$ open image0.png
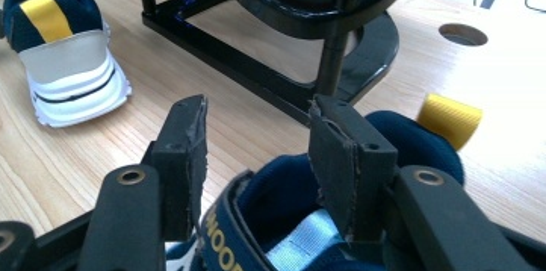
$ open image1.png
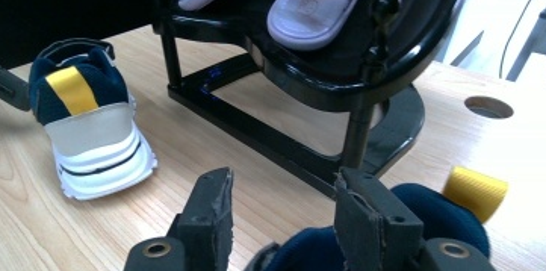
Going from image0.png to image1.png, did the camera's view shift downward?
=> no
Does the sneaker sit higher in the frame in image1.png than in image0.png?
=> no
